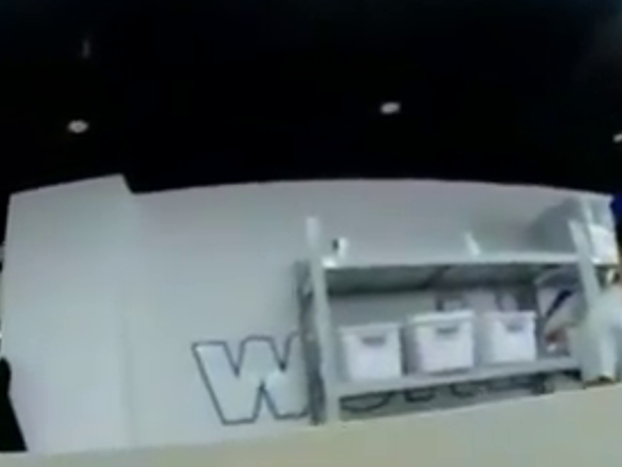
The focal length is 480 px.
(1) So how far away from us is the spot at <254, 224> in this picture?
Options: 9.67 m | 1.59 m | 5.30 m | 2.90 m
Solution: 2.90 m
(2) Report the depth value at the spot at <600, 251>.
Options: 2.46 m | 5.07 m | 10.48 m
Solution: 2.46 m
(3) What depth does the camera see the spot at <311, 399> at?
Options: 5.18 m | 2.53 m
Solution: 2.53 m
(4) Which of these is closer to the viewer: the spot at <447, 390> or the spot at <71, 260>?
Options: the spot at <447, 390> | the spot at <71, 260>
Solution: the spot at <447, 390>
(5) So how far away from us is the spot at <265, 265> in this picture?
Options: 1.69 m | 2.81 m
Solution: 2.81 m
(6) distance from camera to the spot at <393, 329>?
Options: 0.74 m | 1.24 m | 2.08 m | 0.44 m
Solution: 2.08 m
